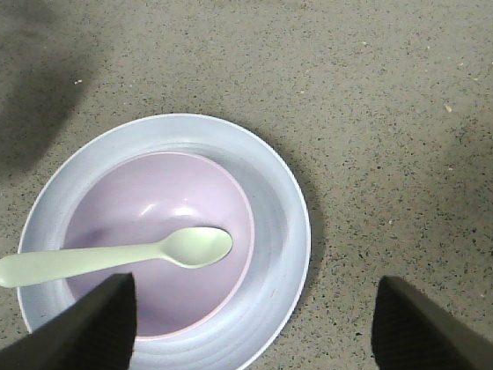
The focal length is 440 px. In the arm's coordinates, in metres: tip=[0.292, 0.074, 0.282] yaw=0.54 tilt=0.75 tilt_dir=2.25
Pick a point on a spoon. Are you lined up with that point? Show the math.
Spoon: at (191, 247)
Where the gripper would land if it went straight down: (289, 343)
Gap right in the image ≈ -0.073 m
Gap up in the image ≈ 0.067 m
Image right, in the arm's axes = (cos(yaw), sin(yaw)) = (cos(0.54), sin(0.54)) = (0.858, 0.514)
Image up, in the arm's axes = (-sin(yaw), cos(yaw)) = (-0.514, 0.858)
Move = gap right × image right + gap up × image up = -0.073 × (0.858, 0.514) + 0.067 × (-0.514, 0.858) = (-0.097, 0.020) m
Goal = tip + move = (0.292, 0.074) + (-0.097, 0.020) = (0.195, 0.094) m
Distance to move = √((-0.097)² + 0.020²) = 0.099 m
Lined up (within 0.02 m)? 0.099 ≥ 0.02, so no
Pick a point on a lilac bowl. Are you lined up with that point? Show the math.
Lilac bowl: at (156, 194)
Where the gripper would land if it went straight down: (289, 343)
Gap right in the image ≈ -0.104 m
Gap up in the image ≈ 0.112 m
Image right, in the arm's axes = (cos(yaw), sin(yaw)) = (cos(0.54), sin(0.54)) = (0.858, 0.514)
Image up, in the arm's axes = (-sin(yaw), cos(yaw)) = (-0.514, 0.858)
Move = gap right × image right + gap up × image up = -0.104 × (0.858, 0.514) + 0.112 × (-0.514, 0.858) = (-0.147, 0.043) m
Goal = tip + move = (0.292, 0.074) + (-0.147, 0.043) = (0.145, 0.117) m
Distance to move = √((-0.147)² + 0.043²) = 0.153 m
Lined up (within 0.02 m)? 0.153 ≥ 0.02, so no
